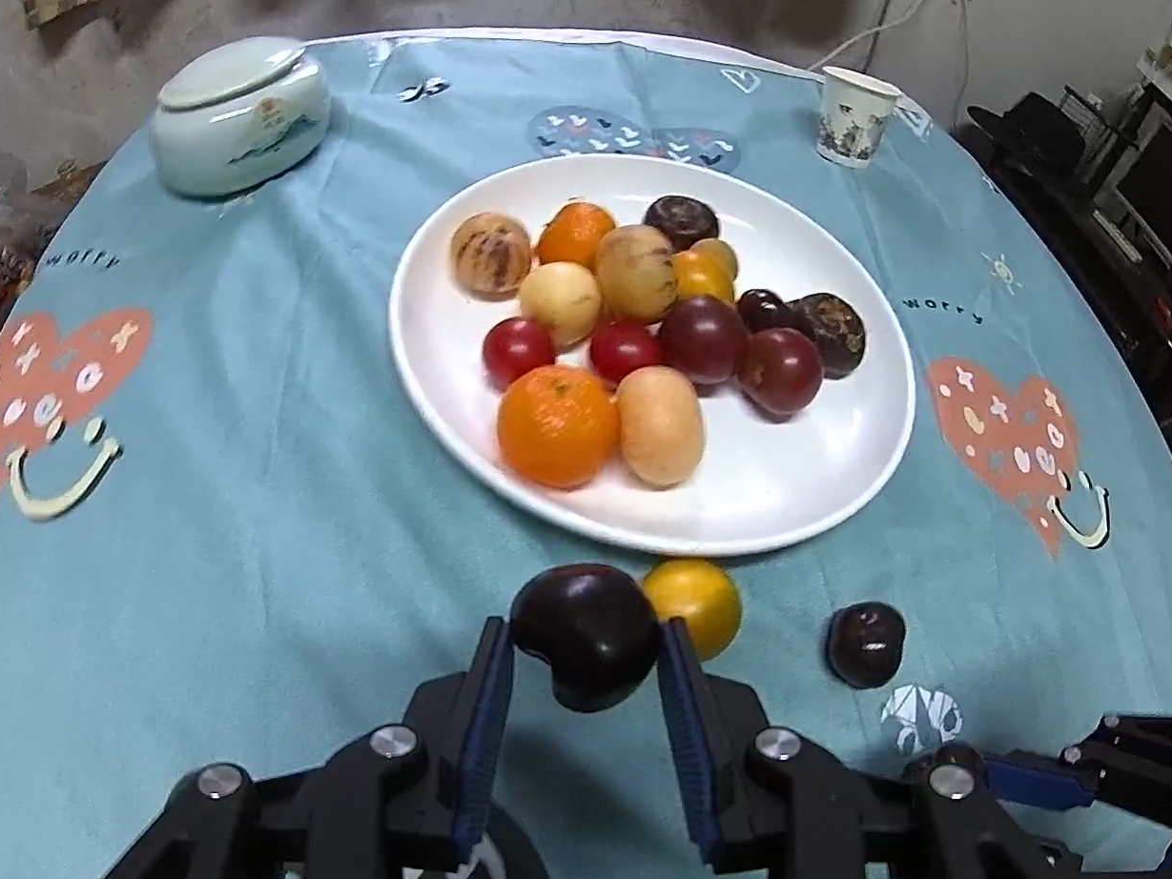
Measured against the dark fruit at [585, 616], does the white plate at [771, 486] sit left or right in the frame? right
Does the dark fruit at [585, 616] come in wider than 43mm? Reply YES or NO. NO
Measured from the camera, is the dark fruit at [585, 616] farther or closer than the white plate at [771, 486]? closer
